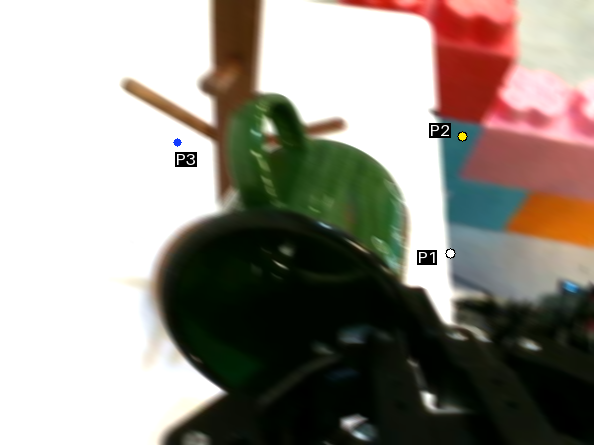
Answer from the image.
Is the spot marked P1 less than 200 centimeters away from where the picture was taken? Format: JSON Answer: {"estimate": true}
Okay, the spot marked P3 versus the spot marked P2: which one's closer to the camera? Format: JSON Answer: {"estimate": "spot marked P3"}
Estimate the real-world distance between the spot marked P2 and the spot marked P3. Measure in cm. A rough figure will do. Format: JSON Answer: {"estimate_cm": 63}
